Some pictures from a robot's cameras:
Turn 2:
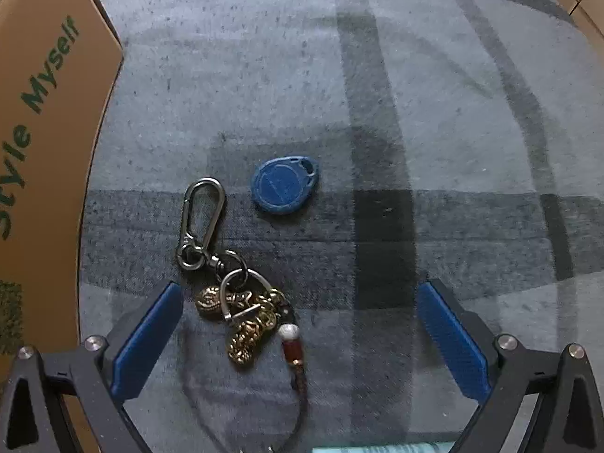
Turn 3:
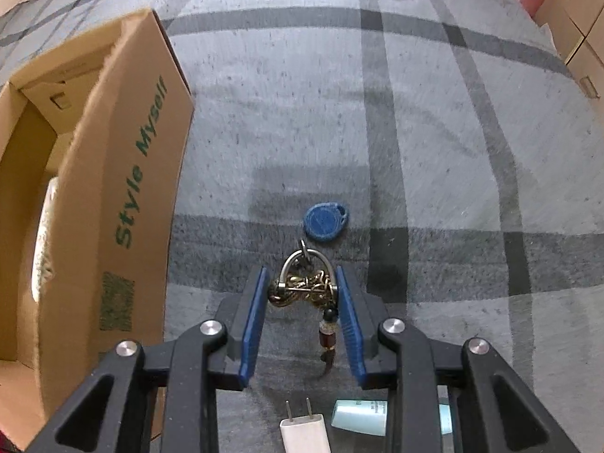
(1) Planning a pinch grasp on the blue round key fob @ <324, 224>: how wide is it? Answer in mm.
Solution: My estimate is 32 mm.
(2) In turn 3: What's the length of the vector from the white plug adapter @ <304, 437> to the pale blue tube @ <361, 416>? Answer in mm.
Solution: I get 37 mm.
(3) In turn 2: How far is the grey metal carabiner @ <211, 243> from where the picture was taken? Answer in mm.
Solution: Maybe 125 mm.
